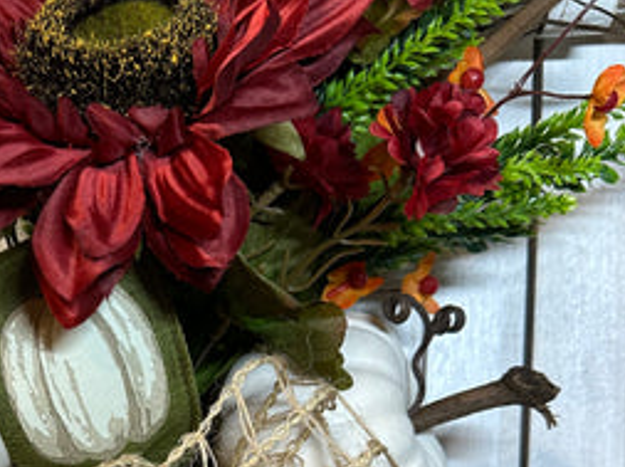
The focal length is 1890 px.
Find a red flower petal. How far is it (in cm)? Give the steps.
Pixel: (87, 238)
Edges: (58, 319), (129, 156)
Apparent span = sqrt((129 - 58)**2 + (319 - 156)**2) = 178 px
Real span ~ 5.5 cm
Distance from the camera = focal length * real span / apparent span = 1890 * 5.5 / 178 = 58.4 cm
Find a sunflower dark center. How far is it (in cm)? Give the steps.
Pixel: (117, 40)
Edges: (18, 63), (216, 21)
Apparent span = sqrt((216 - 18)**2 + (63 - 21)**2) = 202 px
Real span ~ 6.3 cm
Distance from the camera = focal length * real span / apparent span = 1890 * 6.3 / 202 = 58.9 cm
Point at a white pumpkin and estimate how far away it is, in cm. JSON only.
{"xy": [332, 455], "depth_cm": 61.0}
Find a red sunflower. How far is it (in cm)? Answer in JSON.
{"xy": [134, 80], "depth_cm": 58.1}
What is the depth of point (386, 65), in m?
0.638
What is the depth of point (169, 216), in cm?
57.5
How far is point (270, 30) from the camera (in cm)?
57.1
